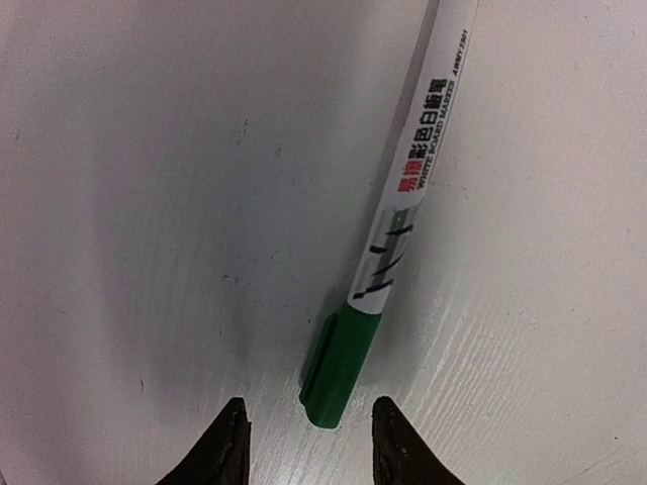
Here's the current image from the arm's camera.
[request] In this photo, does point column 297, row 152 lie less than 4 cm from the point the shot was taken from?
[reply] no
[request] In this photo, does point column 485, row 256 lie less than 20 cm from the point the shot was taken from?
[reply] yes
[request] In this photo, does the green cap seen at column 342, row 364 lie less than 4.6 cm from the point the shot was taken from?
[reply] no
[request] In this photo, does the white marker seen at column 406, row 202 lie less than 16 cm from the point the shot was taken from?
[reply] yes
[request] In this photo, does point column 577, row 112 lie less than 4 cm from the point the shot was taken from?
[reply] no
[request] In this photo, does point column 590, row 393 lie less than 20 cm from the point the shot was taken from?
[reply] yes
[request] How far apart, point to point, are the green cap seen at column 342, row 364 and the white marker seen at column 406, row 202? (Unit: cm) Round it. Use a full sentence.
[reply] In the real scene, the green cap seen at column 342, row 364 and the white marker seen at column 406, row 202 are separated by 5 cm, point to point.
